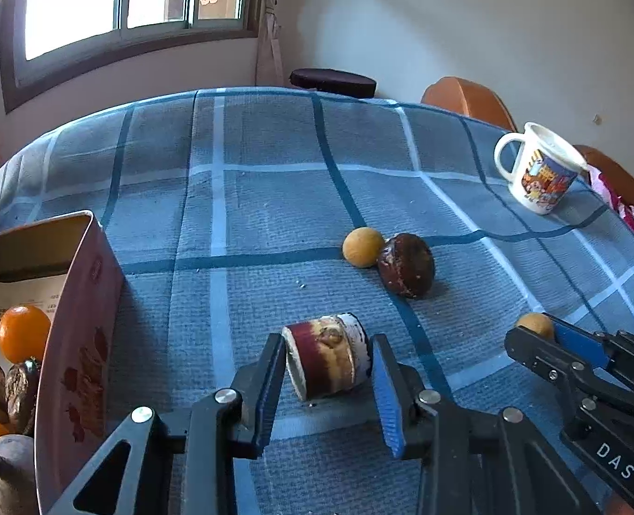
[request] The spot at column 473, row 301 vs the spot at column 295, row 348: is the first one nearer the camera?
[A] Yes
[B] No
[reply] B
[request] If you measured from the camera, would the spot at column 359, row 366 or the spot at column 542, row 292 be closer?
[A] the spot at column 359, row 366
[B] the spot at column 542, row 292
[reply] A
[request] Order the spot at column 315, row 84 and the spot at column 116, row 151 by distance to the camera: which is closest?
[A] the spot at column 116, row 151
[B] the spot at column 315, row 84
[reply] A
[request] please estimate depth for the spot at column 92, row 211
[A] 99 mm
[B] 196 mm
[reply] B
